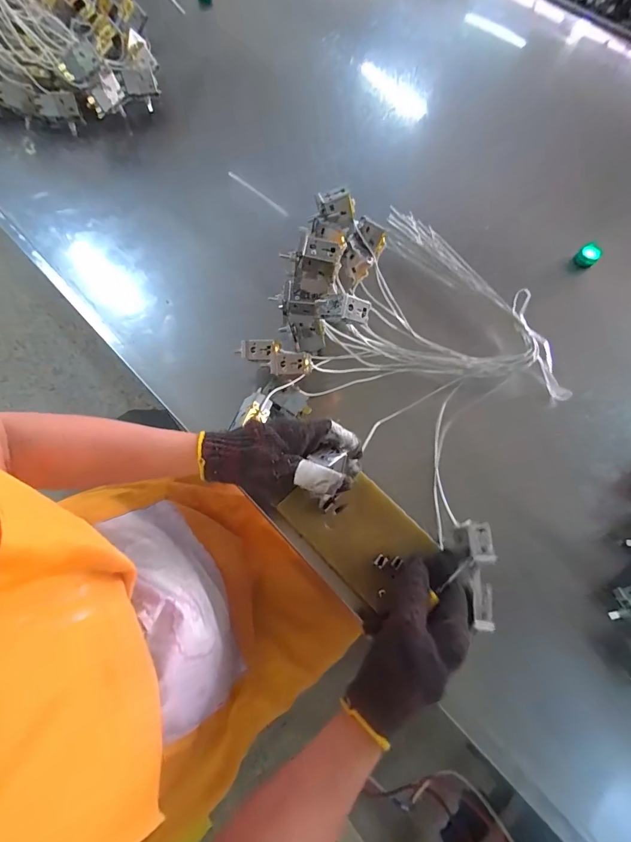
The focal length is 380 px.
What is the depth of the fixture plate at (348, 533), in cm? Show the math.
Endpoints: (282, 502), (377, 605)
Real span ≈ 15.6 cm
Span in pixels = √((377 - 282)² + (605 - 502)²) = 140 px
Distance = focal length × real span / span in pixels = 380 × 15.6 / 140 = 42.3 cm
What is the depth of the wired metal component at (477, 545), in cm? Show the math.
Endpoints: (476, 522), (477, 564)
Real span ≈ 4.1 cm
Span in pixels = √((477 - 476)² + (564 - 522)²) = 42 px
Distance = focal length × real span / span in pixels = 380 × 4.1 / 42 = 37.1 cm
